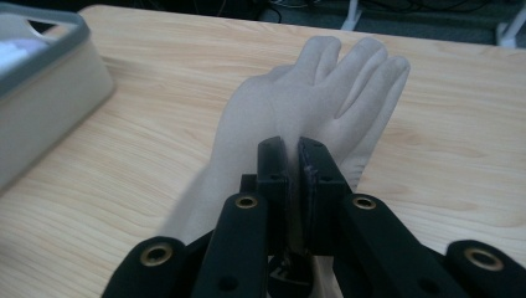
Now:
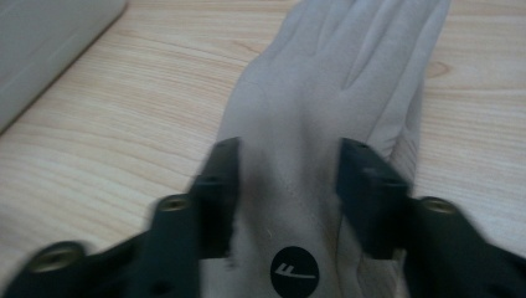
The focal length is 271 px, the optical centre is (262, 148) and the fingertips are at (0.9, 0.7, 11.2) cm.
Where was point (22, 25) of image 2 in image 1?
[39, 113]
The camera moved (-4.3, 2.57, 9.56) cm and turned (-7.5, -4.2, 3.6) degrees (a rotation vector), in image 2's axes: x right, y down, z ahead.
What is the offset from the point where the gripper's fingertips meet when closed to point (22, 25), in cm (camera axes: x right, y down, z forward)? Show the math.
In image 1: (39, 113)
Lens distortion: small
With the camera's turn undone = (39, 113) rotated by (7.5, 4.2, -3.6) degrees = (63, 92)
Parallax in y = 92 − 25 = 67 px
Pixels from centre = 92 − 148 = -56 px
Depth = (focal length × move down − pixels from centre × move ahead) ÷ parallax = (271 × 2.57 − (-56) × 9.56) ÷ 67 = (696.47 − (-535.36)) ÷ 67 = 1231.83 ÷ 67 = 18.4 cm
Right of the camera = (x − centre x) × depth ÷ focal length = (22 − 262) × 18.4 ÷ 271 = -16.3 cm
Down from the camera = (y − centre y) × depth ÷ focal length = (25 − 148) × 18.4 ÷ 271 = -8.4 cm
Offset = (right, down, depth) − fingertips = (-16.3, -8.4, 18.4) − (0.9, 0.7, 11.2) = (-17.2, -9.1, 7.2) cm
Between the fingers? no
